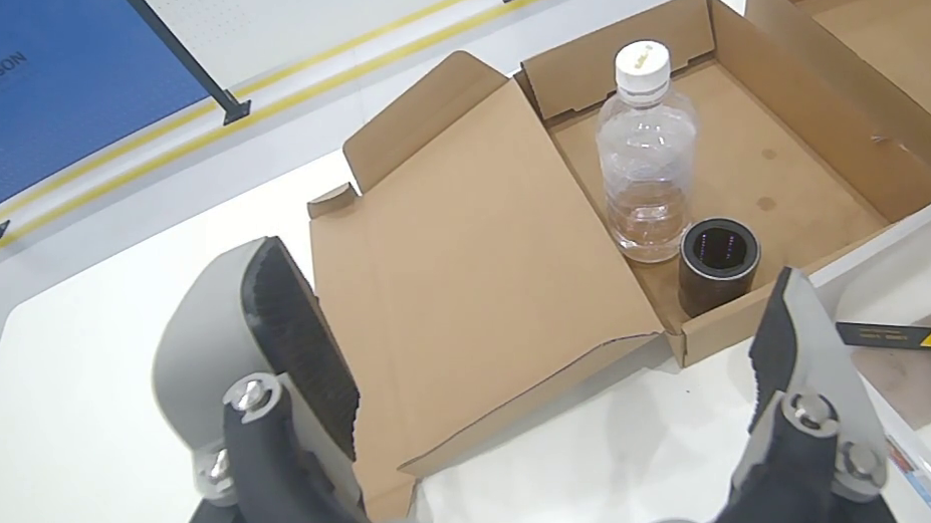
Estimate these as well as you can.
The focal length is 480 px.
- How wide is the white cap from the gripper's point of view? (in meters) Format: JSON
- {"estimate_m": 0.030}
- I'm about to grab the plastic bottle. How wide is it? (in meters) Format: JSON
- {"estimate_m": 0.061}
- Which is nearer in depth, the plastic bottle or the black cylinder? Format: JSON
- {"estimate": "plastic bottle"}
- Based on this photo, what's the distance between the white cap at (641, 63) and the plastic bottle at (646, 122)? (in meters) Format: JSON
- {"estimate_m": 0.040}
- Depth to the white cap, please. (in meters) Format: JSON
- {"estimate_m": 0.263}
